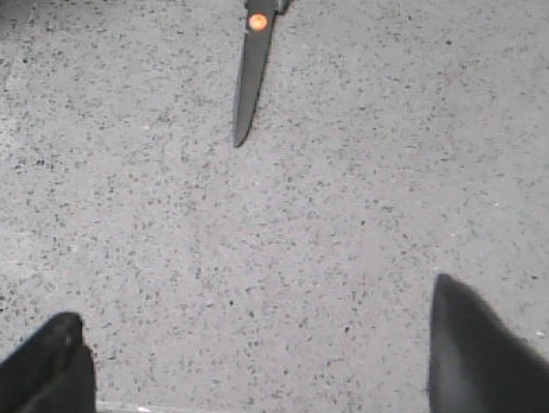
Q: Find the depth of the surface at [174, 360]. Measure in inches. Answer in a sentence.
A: The depth is 11.3 in.
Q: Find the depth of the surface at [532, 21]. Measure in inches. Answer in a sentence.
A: The depth is 15.8 in.
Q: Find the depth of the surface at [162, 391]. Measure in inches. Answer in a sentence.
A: The depth is 11.0 in.
